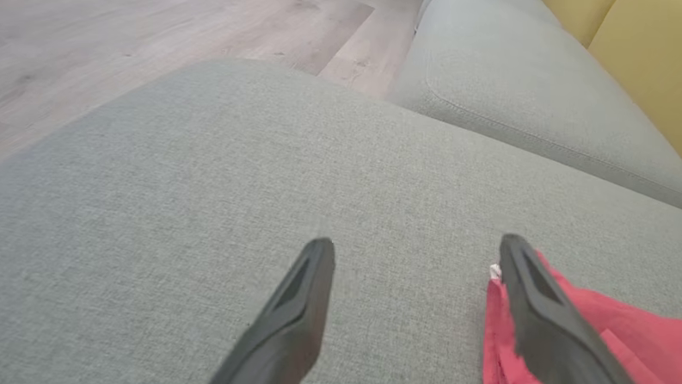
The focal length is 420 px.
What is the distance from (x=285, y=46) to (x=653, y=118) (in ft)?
3.88

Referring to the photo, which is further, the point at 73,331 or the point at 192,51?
the point at 192,51

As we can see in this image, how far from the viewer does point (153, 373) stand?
0.637ft

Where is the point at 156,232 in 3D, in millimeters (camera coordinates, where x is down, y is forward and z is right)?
(23, 255, -103)

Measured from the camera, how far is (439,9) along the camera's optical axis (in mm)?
1190

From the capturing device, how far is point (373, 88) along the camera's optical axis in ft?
4.84

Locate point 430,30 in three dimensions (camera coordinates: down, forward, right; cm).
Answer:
(-38.2, 98.8, 21.2)

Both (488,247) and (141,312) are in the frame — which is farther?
(488,247)

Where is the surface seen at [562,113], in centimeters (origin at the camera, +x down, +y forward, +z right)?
(-13.5, 66.2, 37.2)

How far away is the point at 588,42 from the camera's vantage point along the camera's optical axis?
1.51 meters

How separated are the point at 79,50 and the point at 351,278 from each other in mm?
1204

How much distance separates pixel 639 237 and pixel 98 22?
4.785ft

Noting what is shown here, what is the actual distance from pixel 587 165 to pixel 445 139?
1.108 ft

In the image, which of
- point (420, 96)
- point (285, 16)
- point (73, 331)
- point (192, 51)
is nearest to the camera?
point (73, 331)

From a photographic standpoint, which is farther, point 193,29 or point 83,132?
point 193,29

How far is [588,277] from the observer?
286mm

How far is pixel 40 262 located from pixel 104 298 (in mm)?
41

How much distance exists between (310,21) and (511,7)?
83.9cm

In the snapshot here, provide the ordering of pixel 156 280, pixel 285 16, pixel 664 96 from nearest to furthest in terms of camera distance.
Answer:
1. pixel 156 280
2. pixel 664 96
3. pixel 285 16

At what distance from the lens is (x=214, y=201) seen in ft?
0.93

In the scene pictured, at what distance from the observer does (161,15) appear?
4.848 feet

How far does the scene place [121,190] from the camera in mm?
279

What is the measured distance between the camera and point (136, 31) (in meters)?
1.34
